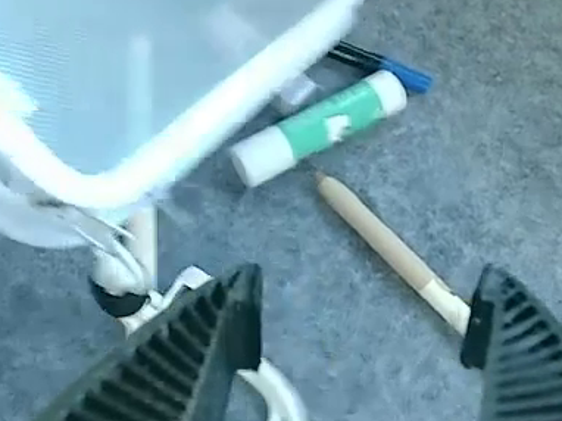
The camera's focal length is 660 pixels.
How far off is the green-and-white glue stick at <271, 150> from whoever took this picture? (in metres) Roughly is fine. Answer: Approx. 0.29 metres
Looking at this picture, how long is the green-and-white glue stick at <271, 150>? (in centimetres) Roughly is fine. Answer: Approx. 9 centimetres
